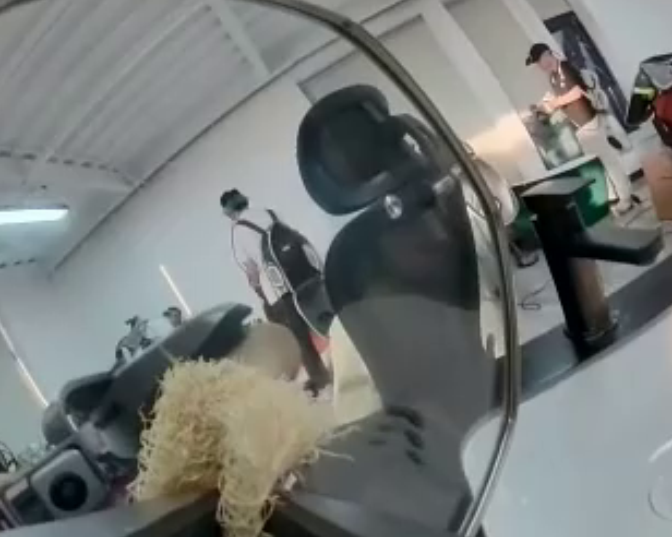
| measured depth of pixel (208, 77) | 286 cm |
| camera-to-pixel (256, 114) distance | 336 cm |
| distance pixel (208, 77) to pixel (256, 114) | 65 cm |
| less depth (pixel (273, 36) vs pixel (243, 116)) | Pixel (273, 36) |
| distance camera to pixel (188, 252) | 356 cm |
